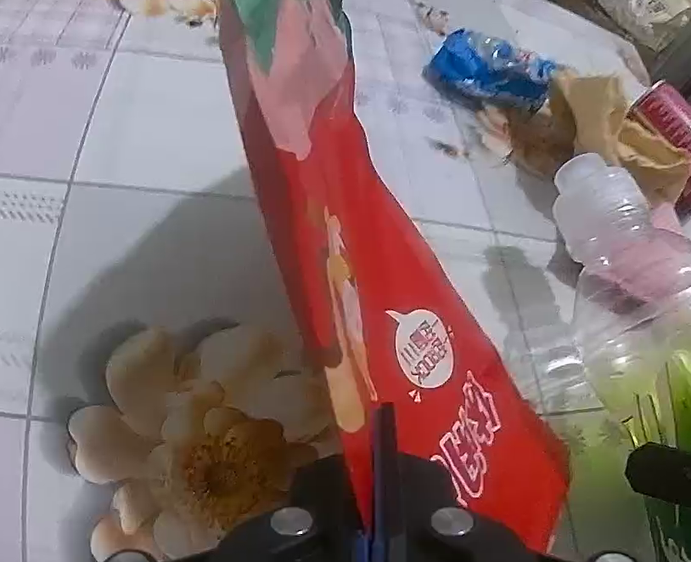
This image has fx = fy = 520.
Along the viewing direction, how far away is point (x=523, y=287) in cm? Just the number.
24.1

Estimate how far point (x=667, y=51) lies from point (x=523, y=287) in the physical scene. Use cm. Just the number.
182.0

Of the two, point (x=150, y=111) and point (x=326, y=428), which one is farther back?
point (x=150, y=111)

